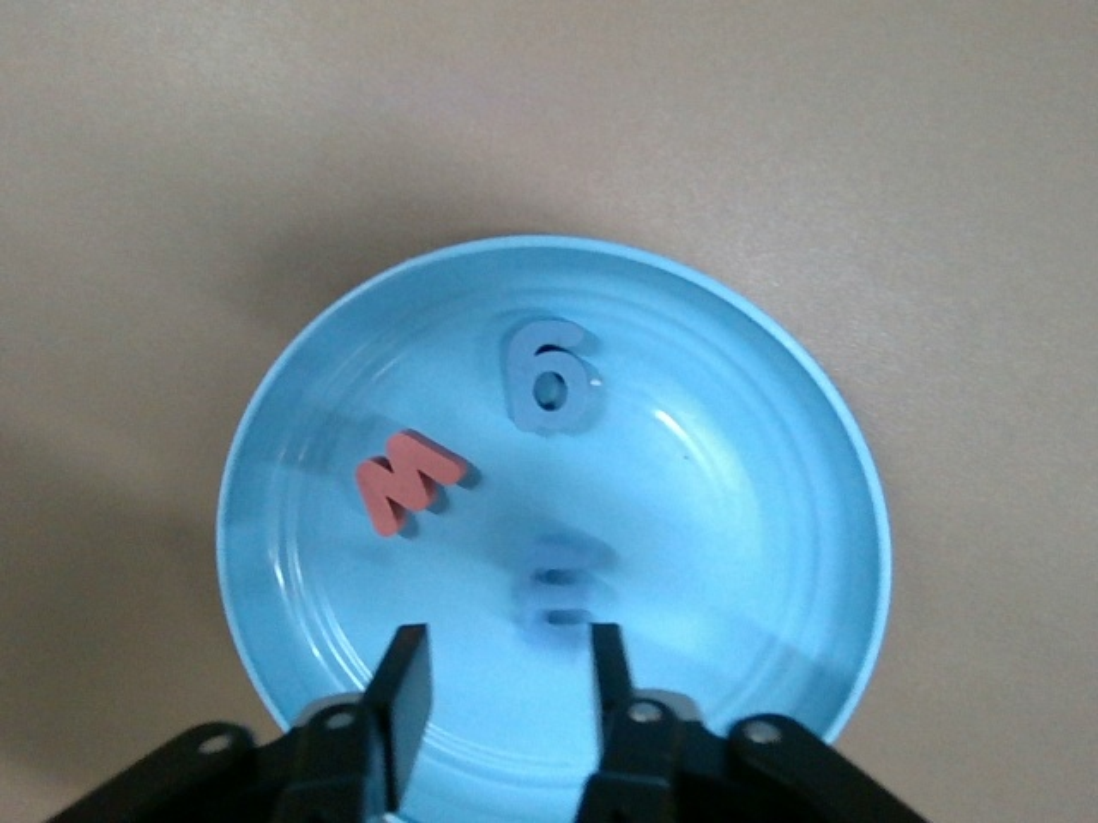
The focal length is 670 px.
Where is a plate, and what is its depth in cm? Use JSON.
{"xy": [755, 516], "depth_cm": 20.3}
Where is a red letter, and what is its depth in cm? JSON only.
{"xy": [414, 482], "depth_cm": 20.5}
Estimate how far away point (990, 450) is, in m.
0.197
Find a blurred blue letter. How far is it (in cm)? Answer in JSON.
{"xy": [565, 585], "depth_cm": 21.3}
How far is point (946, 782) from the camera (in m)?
0.219
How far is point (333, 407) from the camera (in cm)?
20.3
